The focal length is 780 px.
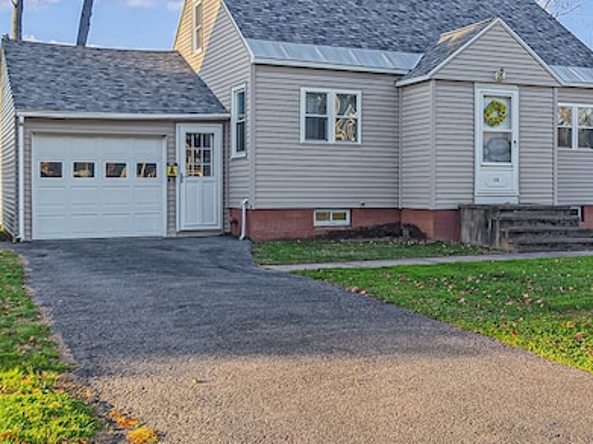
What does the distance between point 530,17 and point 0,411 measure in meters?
18.0

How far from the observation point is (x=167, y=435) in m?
4.35

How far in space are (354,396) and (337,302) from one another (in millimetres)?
3443

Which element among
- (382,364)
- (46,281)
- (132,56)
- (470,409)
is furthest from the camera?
(132,56)

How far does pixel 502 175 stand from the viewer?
15.4 metres

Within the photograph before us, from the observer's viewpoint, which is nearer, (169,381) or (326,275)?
(169,381)

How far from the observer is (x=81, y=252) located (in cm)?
1364

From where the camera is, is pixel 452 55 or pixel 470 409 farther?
pixel 452 55

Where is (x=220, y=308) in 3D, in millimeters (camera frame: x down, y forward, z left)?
(886, 8140, 771)

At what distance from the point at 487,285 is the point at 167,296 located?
3834 mm

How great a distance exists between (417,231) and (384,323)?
863 cm

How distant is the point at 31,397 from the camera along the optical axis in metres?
4.95

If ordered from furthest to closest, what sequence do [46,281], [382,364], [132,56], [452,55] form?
[132,56] → [452,55] → [46,281] → [382,364]

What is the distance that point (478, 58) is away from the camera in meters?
15.0

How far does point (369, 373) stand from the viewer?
18.2ft

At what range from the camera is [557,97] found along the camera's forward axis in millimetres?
16190

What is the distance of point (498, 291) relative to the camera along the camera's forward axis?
901cm

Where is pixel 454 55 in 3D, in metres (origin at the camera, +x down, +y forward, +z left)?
(-3.25, 14.81, -3.06)

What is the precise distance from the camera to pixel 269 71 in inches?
598

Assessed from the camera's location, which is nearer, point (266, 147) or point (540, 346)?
point (540, 346)

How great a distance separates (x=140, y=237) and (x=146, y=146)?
1.88 meters

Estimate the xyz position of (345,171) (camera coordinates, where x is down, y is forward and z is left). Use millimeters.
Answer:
(-1030, 15938, -1001)

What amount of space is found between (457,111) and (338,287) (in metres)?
6.80
